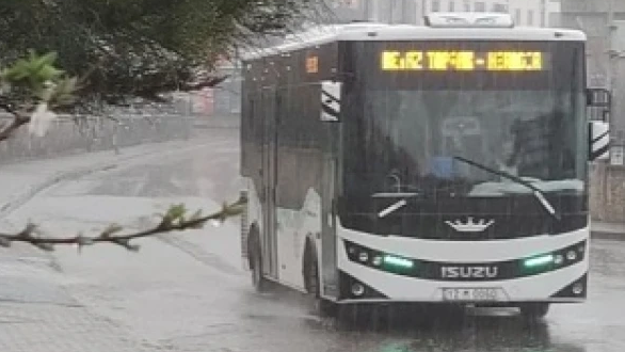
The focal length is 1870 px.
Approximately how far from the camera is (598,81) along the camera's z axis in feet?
228

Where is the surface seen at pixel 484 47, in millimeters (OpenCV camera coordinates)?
(1714, -1281, 18742)

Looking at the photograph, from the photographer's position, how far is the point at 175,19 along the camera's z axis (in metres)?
7.11

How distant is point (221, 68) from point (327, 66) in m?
11.5

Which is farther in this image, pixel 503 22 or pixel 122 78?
pixel 503 22

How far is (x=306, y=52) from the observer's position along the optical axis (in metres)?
20.1

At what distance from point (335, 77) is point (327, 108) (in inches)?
21.7

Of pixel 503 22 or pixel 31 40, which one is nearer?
pixel 31 40

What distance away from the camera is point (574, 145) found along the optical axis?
61.0 ft

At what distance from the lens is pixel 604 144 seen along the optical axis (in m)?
18.5

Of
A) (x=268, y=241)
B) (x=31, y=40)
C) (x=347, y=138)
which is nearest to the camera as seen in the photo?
(x=31, y=40)

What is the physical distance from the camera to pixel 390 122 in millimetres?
18615

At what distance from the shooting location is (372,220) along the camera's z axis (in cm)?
1856

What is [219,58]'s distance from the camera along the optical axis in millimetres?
7652

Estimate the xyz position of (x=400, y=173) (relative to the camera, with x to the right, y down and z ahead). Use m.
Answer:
(0.87, -0.03, 18.58)

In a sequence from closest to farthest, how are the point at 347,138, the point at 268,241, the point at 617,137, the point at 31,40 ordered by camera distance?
the point at 31,40
the point at 347,138
the point at 268,241
the point at 617,137

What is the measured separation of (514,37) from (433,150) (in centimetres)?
140

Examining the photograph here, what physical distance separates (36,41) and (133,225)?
12.8 ft

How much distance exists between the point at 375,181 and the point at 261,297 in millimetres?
4590

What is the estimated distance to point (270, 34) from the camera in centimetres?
777

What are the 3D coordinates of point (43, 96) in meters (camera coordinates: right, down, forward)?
(-0.43, -0.13, 2.96)

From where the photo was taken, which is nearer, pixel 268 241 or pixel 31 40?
pixel 31 40

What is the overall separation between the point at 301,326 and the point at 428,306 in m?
1.86
